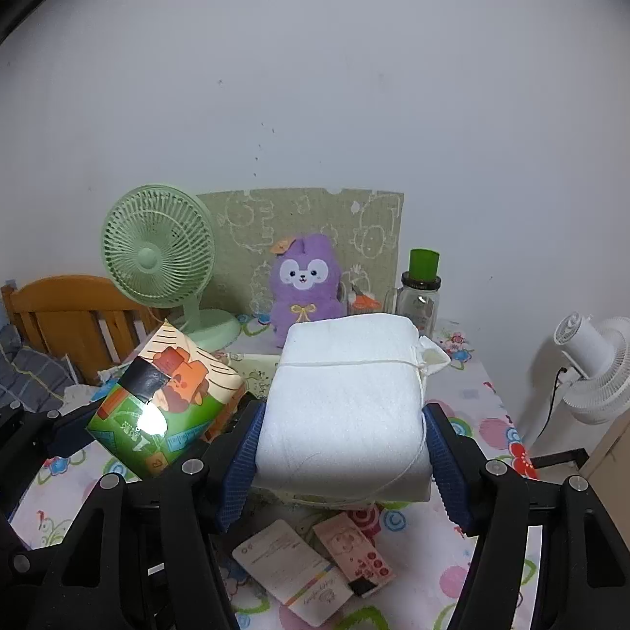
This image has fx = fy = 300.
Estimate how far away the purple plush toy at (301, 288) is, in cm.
56.9
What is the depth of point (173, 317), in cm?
65.8
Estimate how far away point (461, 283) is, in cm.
64.0
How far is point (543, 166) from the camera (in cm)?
48.9
